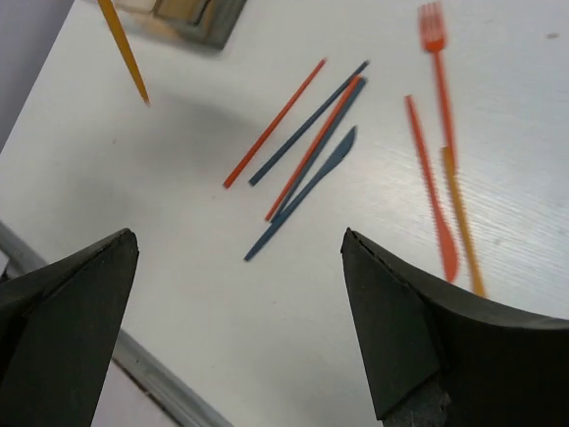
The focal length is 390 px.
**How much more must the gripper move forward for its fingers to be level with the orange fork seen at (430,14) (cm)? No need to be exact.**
32cm

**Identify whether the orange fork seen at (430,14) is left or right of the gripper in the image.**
Right

